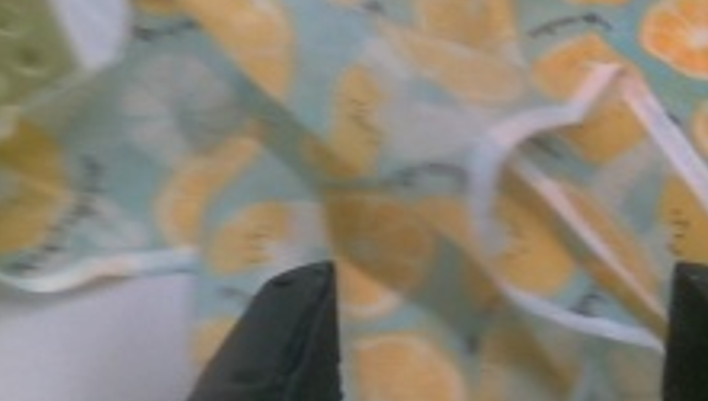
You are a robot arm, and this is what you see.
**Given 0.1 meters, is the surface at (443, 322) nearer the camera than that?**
no

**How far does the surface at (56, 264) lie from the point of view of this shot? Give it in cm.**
The depth is 22.6 centimeters.

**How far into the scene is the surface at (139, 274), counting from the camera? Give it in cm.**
The camera is 22.2 centimeters from the surface at (139, 274).

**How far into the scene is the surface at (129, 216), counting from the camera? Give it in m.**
I'd say 0.231 meters.

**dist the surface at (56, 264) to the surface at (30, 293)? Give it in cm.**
roughly 1.2 centimeters

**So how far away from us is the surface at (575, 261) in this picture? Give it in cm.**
It's roughly 19.4 centimeters from the lens.

